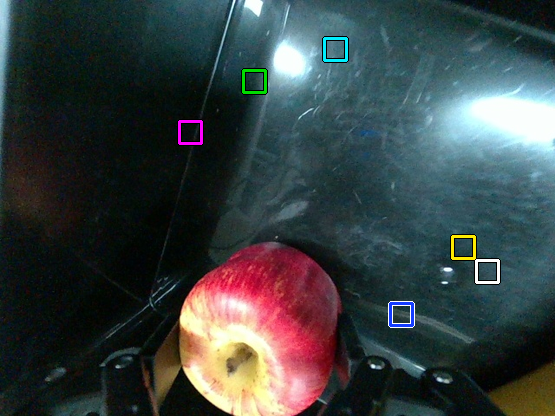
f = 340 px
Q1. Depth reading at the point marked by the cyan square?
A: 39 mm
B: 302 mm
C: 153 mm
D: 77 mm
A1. C: 153 mm

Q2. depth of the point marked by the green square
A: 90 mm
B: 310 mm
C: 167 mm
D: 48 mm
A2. C: 167 mm

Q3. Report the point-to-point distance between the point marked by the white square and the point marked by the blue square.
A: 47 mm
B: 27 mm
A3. A: 47 mm

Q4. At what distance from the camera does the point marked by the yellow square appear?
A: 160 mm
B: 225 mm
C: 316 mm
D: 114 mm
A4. A: 160 mm

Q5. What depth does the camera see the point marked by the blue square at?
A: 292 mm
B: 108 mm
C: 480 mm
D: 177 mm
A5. D: 177 mm

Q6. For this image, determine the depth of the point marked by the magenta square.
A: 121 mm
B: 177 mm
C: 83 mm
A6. B: 177 mm

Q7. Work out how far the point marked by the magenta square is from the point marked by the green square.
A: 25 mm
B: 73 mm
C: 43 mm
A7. C: 43 mm

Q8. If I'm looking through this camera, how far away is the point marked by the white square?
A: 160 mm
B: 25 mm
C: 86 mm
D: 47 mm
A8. A: 160 mm

